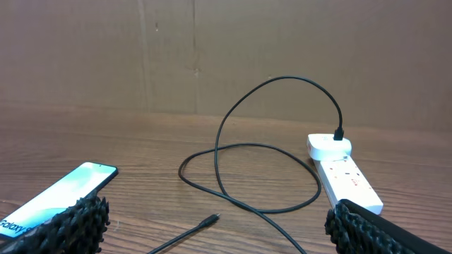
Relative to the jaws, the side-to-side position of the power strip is 18.3 centimeters to the right.
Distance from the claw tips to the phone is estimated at 36.7 centimeters.
